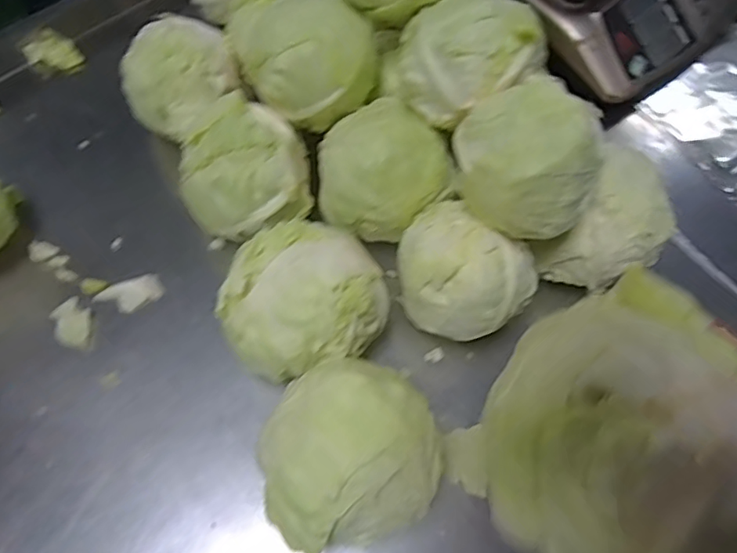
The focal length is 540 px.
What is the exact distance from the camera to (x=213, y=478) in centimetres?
44.0

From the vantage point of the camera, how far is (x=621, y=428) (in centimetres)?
16.5

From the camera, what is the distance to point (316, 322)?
1.312ft

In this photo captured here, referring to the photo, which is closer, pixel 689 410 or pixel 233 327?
pixel 689 410

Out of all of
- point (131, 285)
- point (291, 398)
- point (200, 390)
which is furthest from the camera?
point (131, 285)

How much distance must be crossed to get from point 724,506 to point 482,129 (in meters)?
0.302

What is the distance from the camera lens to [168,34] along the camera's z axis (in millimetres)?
536

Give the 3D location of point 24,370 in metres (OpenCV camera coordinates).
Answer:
(-0.303, 0.082, 0.481)

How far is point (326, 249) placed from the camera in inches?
16.60

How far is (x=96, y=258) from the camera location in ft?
1.776

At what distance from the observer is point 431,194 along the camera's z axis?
48.1 cm

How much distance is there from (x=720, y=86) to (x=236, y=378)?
0.711 meters

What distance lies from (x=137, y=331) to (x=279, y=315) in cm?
18.0

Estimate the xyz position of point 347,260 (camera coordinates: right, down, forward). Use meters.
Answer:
(-0.016, -0.013, 0.424)

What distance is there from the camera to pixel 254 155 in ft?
1.558

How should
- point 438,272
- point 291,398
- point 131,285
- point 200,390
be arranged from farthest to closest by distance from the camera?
1. point 131,285
2. point 200,390
3. point 438,272
4. point 291,398

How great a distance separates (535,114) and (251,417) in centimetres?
33.6

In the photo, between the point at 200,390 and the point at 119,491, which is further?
the point at 200,390

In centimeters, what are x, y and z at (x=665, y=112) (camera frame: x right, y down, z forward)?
(42.3, -23.4, 75.4)

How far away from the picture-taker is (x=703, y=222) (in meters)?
0.580

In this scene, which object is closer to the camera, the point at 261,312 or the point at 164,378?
the point at 261,312

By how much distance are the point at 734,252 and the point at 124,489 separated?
0.631m

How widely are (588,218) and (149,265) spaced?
1.382ft
